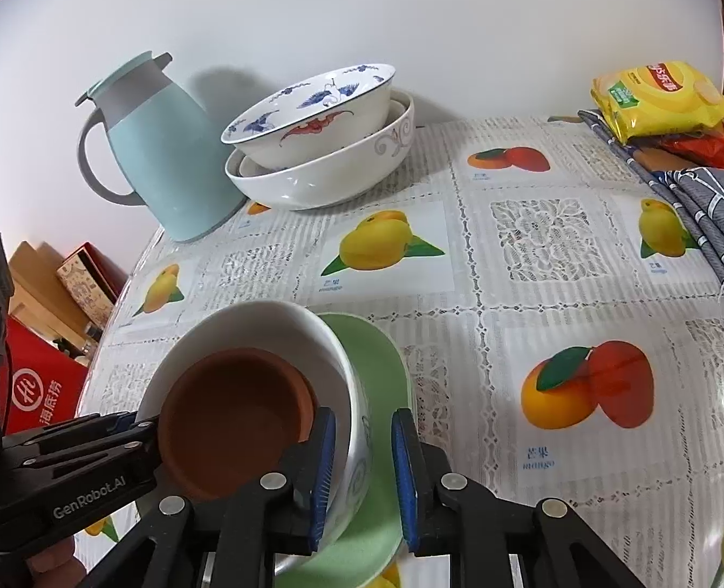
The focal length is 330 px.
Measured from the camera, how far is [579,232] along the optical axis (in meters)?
0.210

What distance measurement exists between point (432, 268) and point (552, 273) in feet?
0.270

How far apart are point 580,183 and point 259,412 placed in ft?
1.008

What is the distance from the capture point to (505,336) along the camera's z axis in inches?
7.02

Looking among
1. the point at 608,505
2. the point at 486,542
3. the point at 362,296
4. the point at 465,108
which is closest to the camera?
the point at 486,542

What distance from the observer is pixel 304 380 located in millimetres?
130

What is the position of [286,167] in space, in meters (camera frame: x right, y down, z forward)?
(-0.065, -0.112, 0.271)

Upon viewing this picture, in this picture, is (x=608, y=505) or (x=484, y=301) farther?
(x=484, y=301)

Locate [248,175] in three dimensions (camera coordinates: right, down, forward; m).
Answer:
(-0.105, -0.114, 0.288)

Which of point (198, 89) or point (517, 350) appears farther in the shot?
point (198, 89)

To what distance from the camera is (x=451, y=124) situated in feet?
1.209

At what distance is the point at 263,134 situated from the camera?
0.231 m

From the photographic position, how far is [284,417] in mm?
127

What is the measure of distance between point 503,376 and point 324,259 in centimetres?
15.7

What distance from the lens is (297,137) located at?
24.0 centimetres

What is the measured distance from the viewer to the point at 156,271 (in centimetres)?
34.8

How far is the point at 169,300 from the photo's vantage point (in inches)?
11.96

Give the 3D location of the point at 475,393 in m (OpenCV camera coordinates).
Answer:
(0.060, 0.052, 0.163)

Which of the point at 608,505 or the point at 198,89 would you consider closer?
the point at 608,505

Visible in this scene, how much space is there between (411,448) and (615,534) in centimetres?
13.0

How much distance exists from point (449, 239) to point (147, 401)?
0.715ft

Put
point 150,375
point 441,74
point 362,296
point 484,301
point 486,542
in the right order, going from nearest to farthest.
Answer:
point 486,542 < point 484,301 < point 362,296 < point 150,375 < point 441,74

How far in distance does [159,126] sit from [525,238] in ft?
1.183
